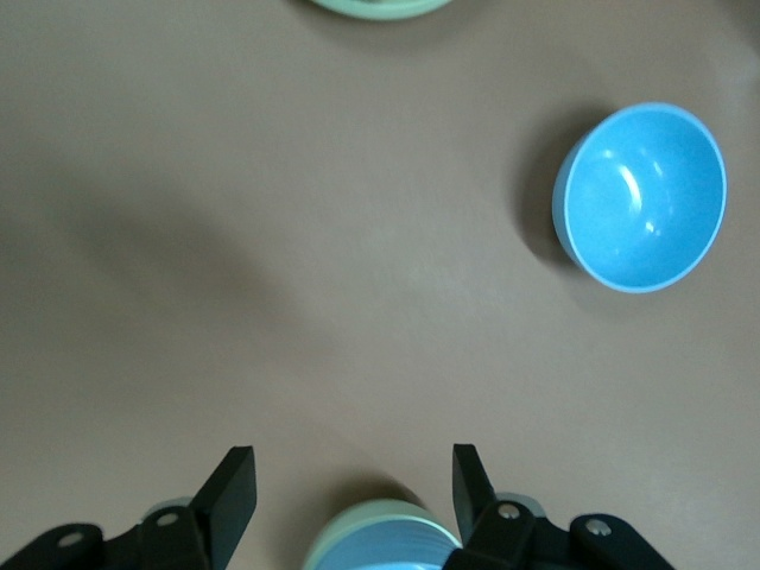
Prompt: In this image, how far are the gripper's fingertips from the blue bowl at column 639, row 189, in centimeters?
Response: 33.1

